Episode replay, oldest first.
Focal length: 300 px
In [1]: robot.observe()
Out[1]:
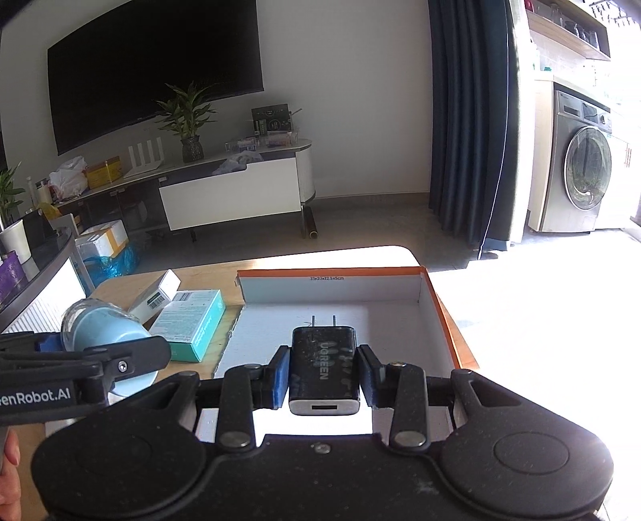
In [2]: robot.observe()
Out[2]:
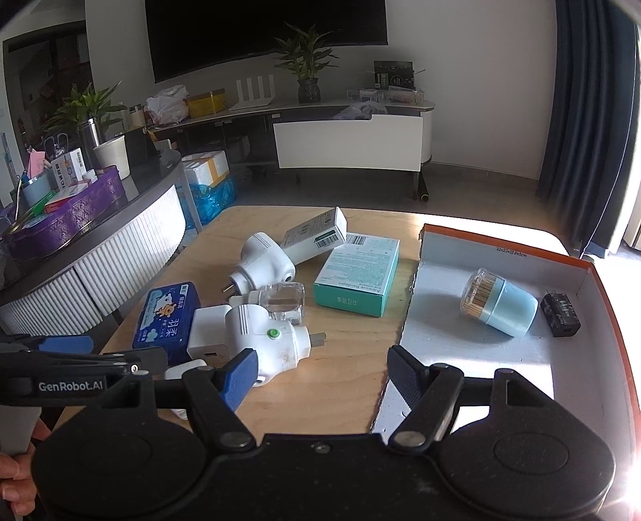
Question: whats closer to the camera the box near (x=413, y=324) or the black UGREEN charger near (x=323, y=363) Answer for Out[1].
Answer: Should be the black UGREEN charger.

